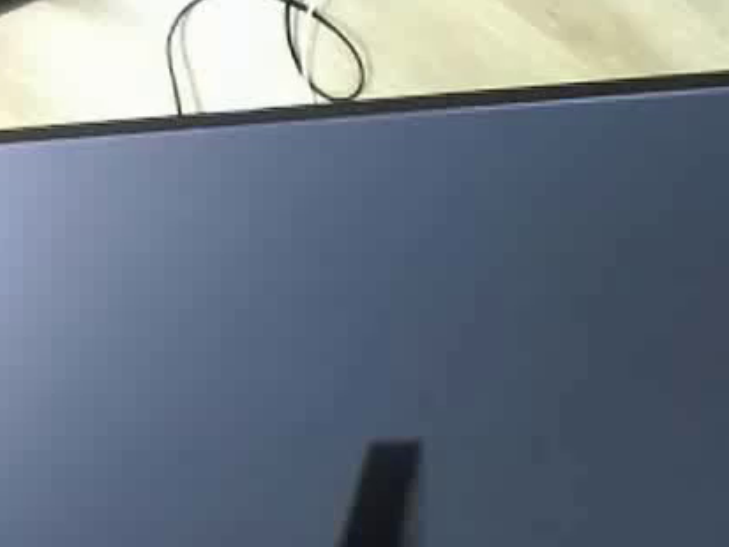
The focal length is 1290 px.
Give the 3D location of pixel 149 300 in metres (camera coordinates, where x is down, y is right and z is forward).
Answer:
(0.012, -0.084, 0.532)

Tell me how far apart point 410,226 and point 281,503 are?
0.467ft

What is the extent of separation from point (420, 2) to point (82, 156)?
2.627ft

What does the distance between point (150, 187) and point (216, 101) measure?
878 mm

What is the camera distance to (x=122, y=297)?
534mm

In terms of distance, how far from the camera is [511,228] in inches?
18.98

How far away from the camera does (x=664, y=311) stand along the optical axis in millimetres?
479

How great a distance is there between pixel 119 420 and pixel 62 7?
0.901 metres

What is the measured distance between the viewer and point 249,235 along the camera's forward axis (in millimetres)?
510

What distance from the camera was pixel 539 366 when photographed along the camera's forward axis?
500 mm

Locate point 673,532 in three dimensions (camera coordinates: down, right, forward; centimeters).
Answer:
(10.6, 12.6, 51.5)

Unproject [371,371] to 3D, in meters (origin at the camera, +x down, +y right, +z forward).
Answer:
(0.039, 0.004, 0.521)

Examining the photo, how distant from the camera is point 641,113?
45.4 cm

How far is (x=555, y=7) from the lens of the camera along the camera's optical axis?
4.055 feet

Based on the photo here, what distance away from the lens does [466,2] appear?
49.45 inches

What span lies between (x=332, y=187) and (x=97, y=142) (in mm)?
91

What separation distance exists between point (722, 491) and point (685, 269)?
0.320 ft

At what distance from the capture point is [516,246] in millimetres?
485
